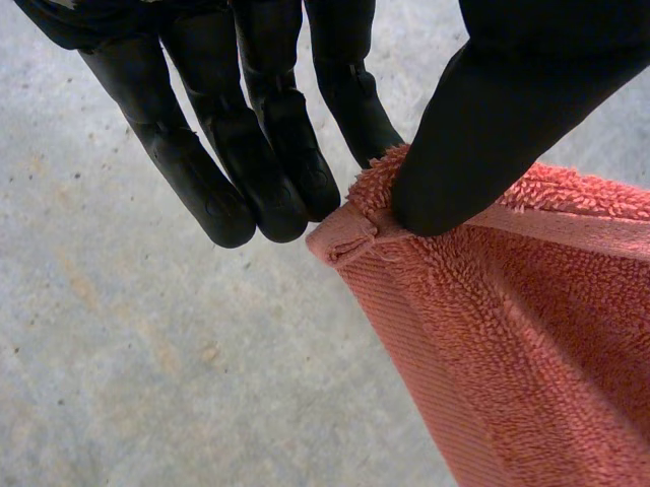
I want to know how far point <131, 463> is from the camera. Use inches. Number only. 21.0
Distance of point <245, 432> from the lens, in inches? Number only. 22.4
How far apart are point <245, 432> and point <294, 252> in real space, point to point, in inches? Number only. 10.8
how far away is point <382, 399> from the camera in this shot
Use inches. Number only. 24.3
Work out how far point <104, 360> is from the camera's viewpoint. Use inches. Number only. 21.6
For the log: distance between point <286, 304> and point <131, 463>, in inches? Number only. 11.7
